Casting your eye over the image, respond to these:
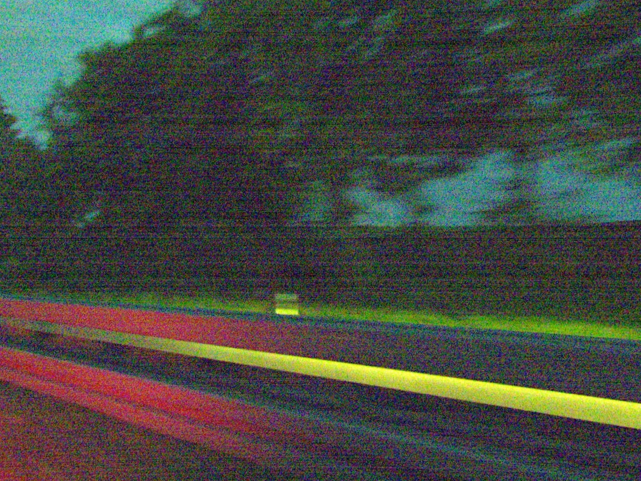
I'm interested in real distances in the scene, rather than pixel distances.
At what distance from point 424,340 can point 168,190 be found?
19.3 m

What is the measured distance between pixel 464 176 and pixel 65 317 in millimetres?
15073

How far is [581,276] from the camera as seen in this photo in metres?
16.0

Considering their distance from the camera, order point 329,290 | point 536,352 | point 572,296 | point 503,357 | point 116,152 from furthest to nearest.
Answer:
point 116,152
point 329,290
point 572,296
point 536,352
point 503,357

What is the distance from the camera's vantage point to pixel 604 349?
13063 millimetres

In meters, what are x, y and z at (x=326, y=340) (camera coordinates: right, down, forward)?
(0.13, 2.31, 12.97)

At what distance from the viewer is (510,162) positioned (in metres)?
18.5

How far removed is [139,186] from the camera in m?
26.6

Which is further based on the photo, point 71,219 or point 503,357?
point 71,219

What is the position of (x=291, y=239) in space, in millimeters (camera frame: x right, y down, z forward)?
(-1159, -15, 21782)

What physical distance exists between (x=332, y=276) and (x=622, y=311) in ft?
30.8

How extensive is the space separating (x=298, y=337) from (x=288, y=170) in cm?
997

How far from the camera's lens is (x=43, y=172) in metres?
30.2

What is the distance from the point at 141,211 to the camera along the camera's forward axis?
25917 mm

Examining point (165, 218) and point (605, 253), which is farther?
point (165, 218)

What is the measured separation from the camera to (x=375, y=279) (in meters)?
19.3

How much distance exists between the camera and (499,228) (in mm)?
17420

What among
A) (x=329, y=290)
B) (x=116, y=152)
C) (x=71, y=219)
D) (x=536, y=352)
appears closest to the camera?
(x=536, y=352)

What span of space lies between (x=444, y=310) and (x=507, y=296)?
187 cm

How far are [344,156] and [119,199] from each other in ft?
43.9

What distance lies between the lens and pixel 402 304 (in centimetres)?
1806

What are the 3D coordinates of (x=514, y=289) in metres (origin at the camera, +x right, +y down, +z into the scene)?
(5.76, 1.42, 16.50)

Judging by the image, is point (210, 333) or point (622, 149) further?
point (622, 149)
